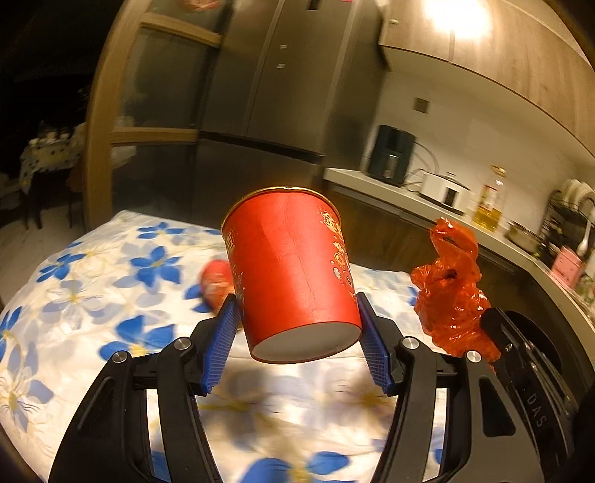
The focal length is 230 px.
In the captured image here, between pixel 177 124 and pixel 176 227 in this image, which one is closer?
pixel 176 227

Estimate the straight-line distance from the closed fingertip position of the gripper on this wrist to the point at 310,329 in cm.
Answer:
4.7

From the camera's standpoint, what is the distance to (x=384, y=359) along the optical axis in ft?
0.22

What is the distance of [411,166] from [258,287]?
4.549 ft

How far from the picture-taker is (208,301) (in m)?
0.28

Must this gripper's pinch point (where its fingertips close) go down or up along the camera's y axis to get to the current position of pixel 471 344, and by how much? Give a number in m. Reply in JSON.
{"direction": "down", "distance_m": 0.040}

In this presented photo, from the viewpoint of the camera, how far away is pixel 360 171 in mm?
1257

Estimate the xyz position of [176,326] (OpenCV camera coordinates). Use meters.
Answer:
(-0.142, 0.099, 0.234)

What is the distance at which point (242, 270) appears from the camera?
0.10 meters

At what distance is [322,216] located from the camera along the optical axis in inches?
4.54

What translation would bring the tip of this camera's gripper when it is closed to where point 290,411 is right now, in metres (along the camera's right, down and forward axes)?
(-0.005, 0.129, 0.051)

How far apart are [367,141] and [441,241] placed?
134.3 cm

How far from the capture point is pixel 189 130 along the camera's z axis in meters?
1.05

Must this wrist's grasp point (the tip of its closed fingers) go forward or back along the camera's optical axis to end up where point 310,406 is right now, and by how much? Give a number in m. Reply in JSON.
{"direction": "forward", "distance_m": 0.060}

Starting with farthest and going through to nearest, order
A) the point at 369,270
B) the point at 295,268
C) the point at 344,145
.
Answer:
the point at 344,145 > the point at 369,270 > the point at 295,268

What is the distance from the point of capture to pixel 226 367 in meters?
0.21

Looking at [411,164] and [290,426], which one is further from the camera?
[411,164]

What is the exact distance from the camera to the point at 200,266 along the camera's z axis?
35.6 centimetres

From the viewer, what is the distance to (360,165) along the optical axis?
1301mm

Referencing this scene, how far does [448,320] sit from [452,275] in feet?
0.11

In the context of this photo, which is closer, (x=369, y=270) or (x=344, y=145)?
(x=369, y=270)

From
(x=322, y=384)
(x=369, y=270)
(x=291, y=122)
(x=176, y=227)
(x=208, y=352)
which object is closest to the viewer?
(x=208, y=352)

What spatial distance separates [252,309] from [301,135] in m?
0.82

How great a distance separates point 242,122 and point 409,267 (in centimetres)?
94.2

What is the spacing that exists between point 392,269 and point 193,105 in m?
1.33

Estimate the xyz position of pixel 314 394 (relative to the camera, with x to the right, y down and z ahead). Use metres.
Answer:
(0.020, 0.160, 0.204)

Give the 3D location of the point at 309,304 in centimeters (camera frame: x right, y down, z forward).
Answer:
(0.5, 2.3, 8.5)
